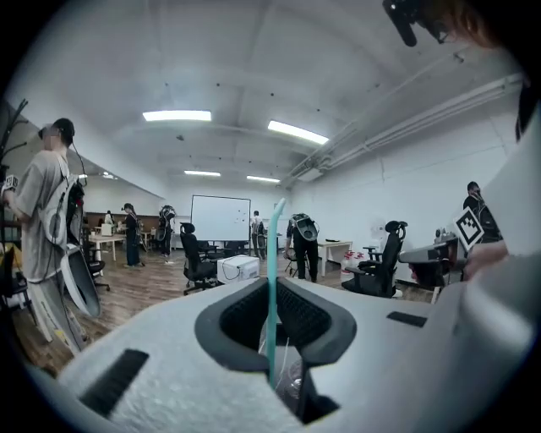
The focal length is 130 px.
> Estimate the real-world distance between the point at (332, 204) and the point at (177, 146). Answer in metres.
5.14 meters
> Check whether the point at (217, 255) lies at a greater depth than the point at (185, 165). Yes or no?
no
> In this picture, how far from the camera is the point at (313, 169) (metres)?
3.74 meters
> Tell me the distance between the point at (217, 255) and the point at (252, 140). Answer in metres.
3.07 meters
